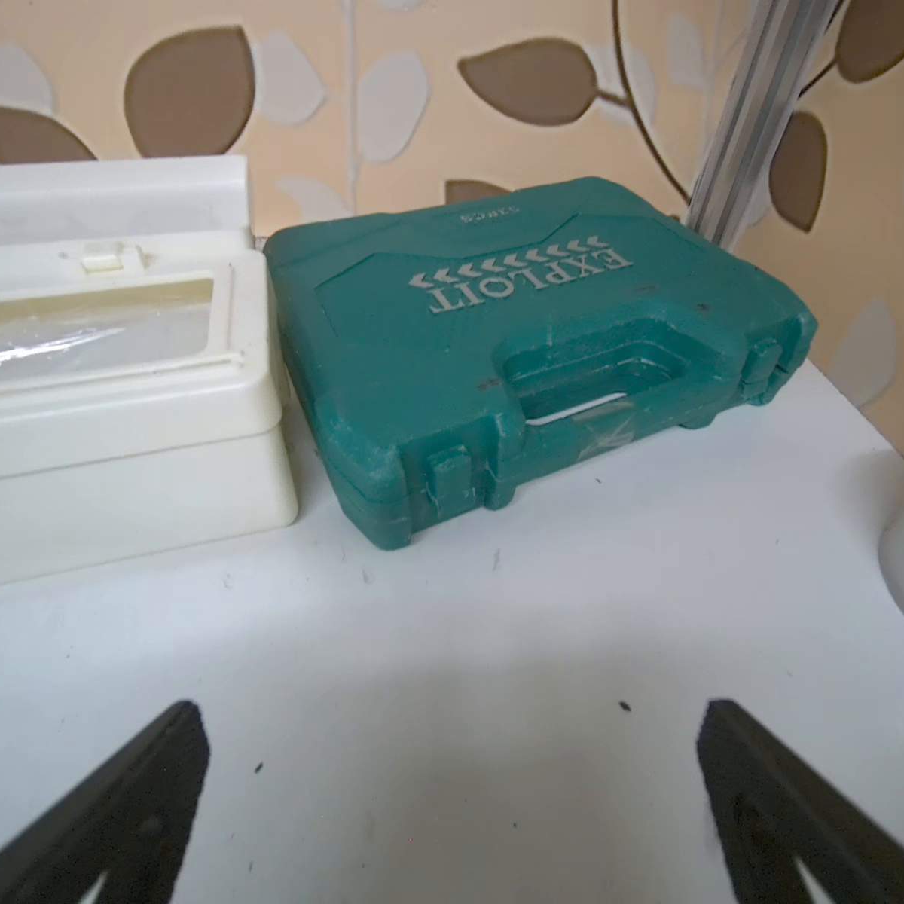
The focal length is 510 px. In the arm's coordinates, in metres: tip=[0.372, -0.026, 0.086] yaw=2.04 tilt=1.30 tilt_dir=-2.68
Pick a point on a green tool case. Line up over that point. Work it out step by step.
Green tool case: at (525, 328)
Spot straight below the gripper: (438, 842)
Gap right in the image ≈ 0.036 m
Gap up in the image ≈ 0.170 m
Image right, in the arm's axes = (cos(yaw), sin(yaw)) = (cos(2.04), sin(2.04)) = (-0.452, 0.892)
Image up, in the arm's axes = (-sin(yaw), cos(yaw)) = (-0.892, -0.452)
Move = gap right × image right + gap up × image up = 0.036 × (-0.452, 0.892) + 0.170 × (-0.892, -0.452) = (-0.168, -0.045) m
Target = tip + move = (0.372, -0.026) + (-0.168, -0.045) = (0.204, -0.071) m
Length of the move = √((-0.168)² + (-0.045)²) = 0.174 m
Lined up before the move (within 0.02 m)? 0.174 ≥ 0.02, so no
